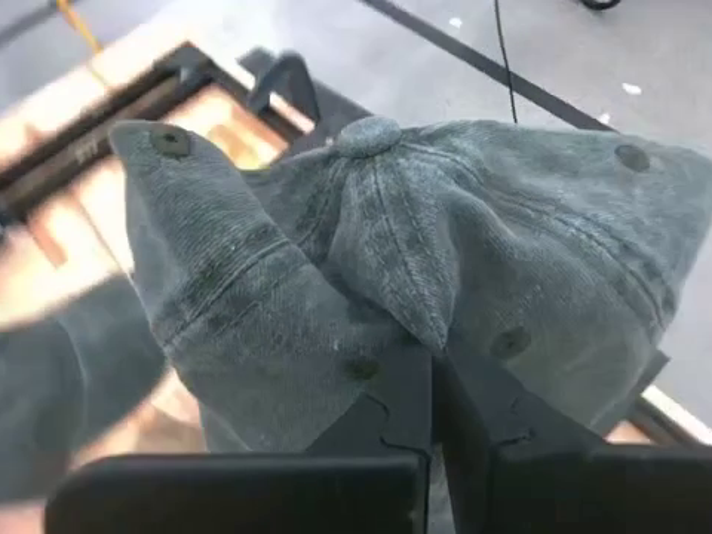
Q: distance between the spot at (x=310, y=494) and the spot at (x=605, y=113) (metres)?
1.851

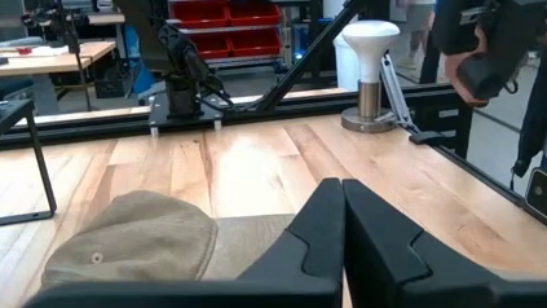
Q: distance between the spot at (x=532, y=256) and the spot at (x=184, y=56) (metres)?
0.568

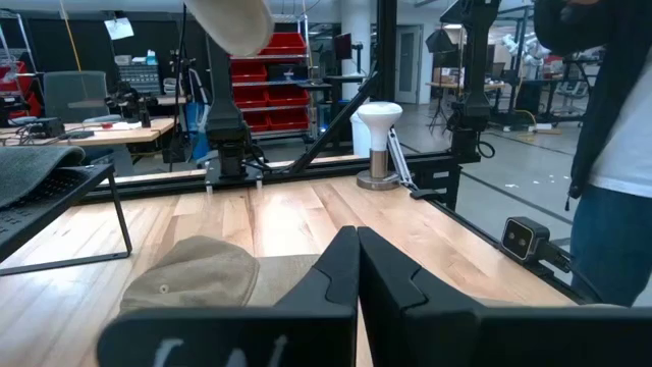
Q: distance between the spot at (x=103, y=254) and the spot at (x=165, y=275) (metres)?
0.218

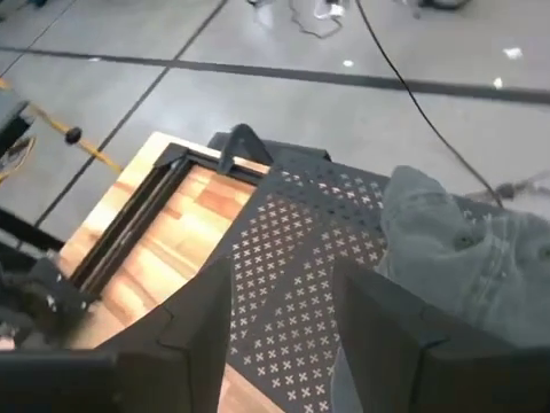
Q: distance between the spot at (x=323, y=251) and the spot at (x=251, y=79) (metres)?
2.125

